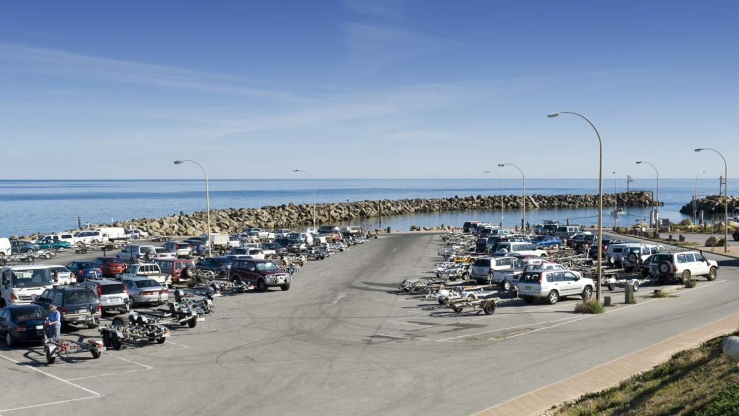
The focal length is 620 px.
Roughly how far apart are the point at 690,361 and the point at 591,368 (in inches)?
122

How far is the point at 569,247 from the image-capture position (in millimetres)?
56969

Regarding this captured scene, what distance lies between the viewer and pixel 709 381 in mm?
13062

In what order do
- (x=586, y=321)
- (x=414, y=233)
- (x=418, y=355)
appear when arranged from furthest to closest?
1. (x=414, y=233)
2. (x=586, y=321)
3. (x=418, y=355)

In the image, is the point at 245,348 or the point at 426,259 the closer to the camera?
the point at 245,348

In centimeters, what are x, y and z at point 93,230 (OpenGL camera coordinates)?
(-3074, -254, -6862)

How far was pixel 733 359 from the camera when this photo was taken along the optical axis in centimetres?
1348

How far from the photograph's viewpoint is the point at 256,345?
21812 mm

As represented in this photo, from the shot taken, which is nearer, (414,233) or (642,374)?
(642,374)

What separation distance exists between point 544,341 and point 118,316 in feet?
54.7

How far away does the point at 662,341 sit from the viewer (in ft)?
68.9

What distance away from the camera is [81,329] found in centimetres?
2573

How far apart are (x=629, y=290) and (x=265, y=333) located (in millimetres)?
17210

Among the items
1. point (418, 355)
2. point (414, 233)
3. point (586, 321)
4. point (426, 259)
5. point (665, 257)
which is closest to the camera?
point (418, 355)

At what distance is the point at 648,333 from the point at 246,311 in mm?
17290

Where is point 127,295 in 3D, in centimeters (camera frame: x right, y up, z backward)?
(-1109, -400, -2823)

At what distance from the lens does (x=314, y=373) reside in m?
18.1

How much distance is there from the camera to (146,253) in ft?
156

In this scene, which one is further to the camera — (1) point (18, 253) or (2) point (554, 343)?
(1) point (18, 253)

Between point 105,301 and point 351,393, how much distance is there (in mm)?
16040

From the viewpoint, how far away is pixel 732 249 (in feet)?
174

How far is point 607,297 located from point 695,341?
824 centimetres

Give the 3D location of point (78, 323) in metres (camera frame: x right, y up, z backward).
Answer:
(-11.76, -4.66, -24.94)
